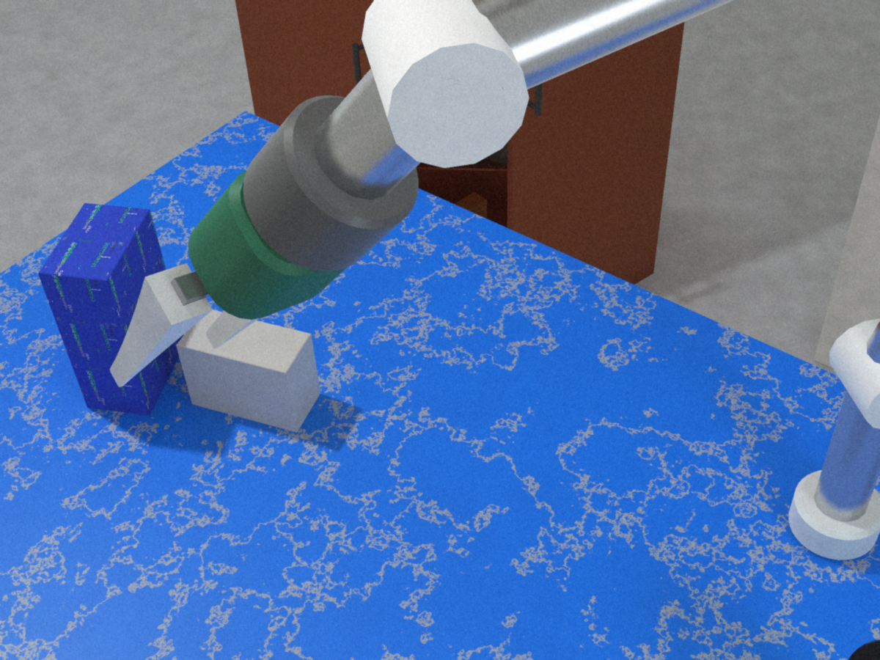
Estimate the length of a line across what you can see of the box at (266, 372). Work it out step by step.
Physical size ≈ 13.2 cm
Edge pixels: (178, 349), (319, 387)
Apparent size = √((319 - 178)² + (387 - 349)²) = 146 px
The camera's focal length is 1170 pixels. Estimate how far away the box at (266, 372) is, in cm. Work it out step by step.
Distance from the camera = focal length × physical size / apparent size = 1170 × 13.2 / 146 = 105.8 cm
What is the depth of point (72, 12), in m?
3.473
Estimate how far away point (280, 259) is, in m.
0.526
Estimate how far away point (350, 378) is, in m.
1.111
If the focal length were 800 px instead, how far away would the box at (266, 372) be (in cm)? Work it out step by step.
Distance from the camera = focal length × physical size / apparent size = 800 × 13.2 / 146 = 72.3 cm
